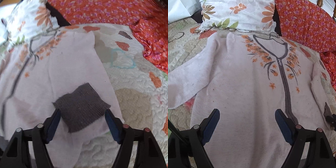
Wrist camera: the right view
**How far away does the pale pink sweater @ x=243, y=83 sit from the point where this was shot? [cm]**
19.5 centimeters

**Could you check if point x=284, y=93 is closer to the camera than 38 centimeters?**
Yes

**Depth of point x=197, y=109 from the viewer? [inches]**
5.2 inches

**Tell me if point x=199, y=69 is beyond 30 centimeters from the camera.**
No

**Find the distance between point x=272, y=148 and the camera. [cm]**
12.3 centimeters

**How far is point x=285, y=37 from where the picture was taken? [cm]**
47.8 centimeters

